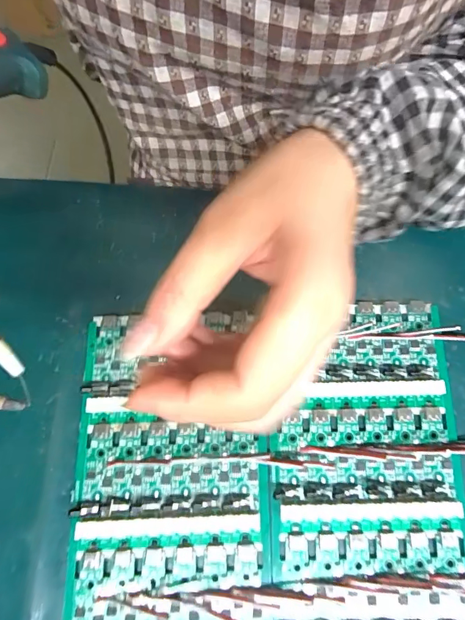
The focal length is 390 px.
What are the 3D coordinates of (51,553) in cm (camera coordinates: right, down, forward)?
(-9.5, 12.8, 22.6)

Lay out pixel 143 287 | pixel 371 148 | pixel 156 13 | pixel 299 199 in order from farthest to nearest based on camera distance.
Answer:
pixel 143 287 > pixel 156 13 > pixel 371 148 > pixel 299 199

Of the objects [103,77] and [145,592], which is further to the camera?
[103,77]

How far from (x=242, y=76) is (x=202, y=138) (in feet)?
0.300

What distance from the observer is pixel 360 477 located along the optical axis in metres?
0.218

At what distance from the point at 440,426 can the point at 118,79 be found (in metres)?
0.298

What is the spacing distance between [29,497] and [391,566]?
7.83 inches

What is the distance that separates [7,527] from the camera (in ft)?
0.760

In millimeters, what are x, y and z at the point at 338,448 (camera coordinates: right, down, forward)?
(60, 77, 222)

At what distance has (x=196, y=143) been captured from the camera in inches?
11.80

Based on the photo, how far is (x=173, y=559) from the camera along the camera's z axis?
21.8 centimetres

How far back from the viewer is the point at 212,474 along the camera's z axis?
226mm

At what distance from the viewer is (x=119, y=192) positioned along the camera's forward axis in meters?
0.279

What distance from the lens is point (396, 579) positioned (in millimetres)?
204

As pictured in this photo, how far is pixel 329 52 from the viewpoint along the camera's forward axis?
0.185 m

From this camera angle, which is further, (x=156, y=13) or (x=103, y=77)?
(x=103, y=77)

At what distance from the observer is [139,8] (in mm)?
186

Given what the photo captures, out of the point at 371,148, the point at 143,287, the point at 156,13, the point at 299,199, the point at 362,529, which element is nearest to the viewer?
the point at 299,199

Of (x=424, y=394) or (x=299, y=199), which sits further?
(x=424, y=394)

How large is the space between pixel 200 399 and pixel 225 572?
13.2 centimetres

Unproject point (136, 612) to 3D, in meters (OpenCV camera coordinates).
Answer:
(-0.047, 0.152, 0.213)

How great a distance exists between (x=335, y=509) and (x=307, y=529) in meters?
0.019

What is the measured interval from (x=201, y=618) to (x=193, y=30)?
11.52 inches
